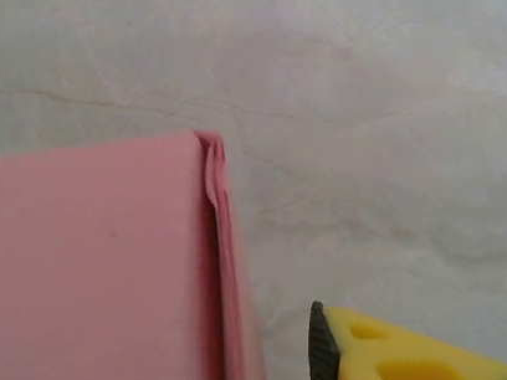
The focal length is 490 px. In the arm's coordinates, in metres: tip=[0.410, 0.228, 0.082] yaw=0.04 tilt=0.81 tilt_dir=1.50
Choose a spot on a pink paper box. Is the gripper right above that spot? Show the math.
Pink paper box: pixel (52, 297)
Where the gripper would land: (230, 329)
Offset right in the image: about -0.046 m
Offset up in the image: about 0.008 m
Image right, in the arm's axes = (cos(yaw), sin(yaw)) = (cos(0.04), sin(0.04)) = (0.999, 0.040)
Image up, in the arm's axes = (-sin(yaw), cos(yaw)) = (-0.040, 0.999)
Move = offset right * image right + offset up * image up = -0.046 * (0.999, 0.040) + 0.008 * (-0.040, 0.999) = (-0.046, 0.006) m
Target = tip + move = (0.410, 0.228) + (-0.046, 0.006) = (0.364, 0.234) m
Distance to move = sqrt((-0.046)^2 + 0.006^2) = 0.046 m
Lined up (within 0.02 m)? 0.046 >= 0.02, so no
